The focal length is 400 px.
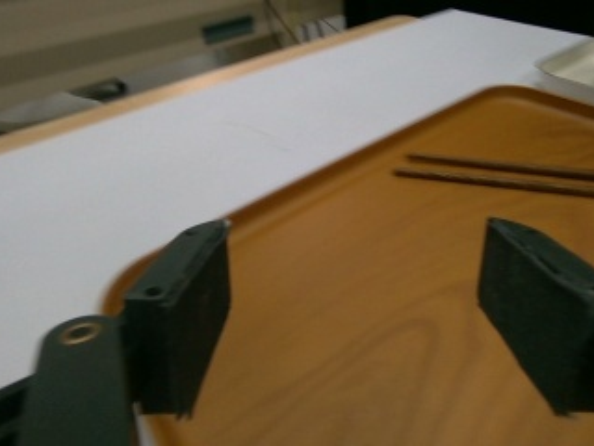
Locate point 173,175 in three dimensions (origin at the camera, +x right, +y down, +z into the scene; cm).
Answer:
(-9.3, -3.6, 30.9)

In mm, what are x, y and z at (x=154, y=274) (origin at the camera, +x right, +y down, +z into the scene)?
(-26, 9, 76)

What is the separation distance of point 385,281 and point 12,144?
0.406 meters

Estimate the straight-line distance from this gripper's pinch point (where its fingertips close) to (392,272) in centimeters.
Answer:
10.8

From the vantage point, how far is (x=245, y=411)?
16.3 cm

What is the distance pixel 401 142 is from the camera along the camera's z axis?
30.8 cm

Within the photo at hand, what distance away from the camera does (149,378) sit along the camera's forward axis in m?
0.071

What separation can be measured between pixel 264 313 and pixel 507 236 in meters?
0.136

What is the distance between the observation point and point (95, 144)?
359 millimetres

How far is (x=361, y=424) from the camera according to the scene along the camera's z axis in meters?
0.155

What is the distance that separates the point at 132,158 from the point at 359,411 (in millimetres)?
268

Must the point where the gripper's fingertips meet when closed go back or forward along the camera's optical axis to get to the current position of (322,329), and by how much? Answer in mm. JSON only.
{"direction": "forward", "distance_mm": 77}

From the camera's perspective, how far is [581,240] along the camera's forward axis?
21.7 cm

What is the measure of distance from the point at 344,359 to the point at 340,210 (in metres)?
0.104

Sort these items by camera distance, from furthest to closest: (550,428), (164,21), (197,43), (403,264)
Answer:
1. (197,43)
2. (164,21)
3. (403,264)
4. (550,428)

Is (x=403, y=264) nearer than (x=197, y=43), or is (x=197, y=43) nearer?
(x=403, y=264)

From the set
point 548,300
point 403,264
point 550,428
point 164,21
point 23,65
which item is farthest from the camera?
point 164,21

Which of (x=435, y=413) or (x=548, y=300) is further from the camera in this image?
(x=435, y=413)

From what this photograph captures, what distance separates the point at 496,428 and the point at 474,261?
3.49 inches

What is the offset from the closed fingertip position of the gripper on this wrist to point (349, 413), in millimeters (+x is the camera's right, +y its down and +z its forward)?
(6, 68, 46)

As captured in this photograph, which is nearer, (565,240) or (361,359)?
(361,359)

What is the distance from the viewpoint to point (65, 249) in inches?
9.97

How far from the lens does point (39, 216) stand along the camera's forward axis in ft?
0.927

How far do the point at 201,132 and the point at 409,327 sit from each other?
0.834ft

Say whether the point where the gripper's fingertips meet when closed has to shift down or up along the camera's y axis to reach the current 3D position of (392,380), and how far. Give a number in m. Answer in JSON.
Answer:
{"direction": "down", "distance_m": 0.059}

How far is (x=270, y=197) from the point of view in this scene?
0.839ft

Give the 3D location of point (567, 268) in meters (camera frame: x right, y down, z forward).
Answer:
(0.052, 0.009, 0.074)
